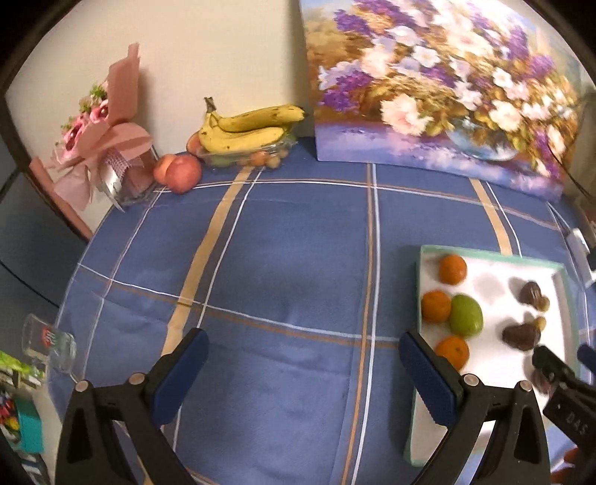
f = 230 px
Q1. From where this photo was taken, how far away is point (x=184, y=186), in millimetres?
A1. 385 millimetres

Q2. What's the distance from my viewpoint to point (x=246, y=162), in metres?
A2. 0.404 metres

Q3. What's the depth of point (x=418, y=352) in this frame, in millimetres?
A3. 83 millimetres

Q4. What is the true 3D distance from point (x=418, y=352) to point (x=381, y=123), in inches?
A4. 14.2 inches

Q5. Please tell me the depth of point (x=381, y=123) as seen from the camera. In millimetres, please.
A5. 311 millimetres

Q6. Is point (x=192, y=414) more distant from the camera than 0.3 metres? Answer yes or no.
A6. no

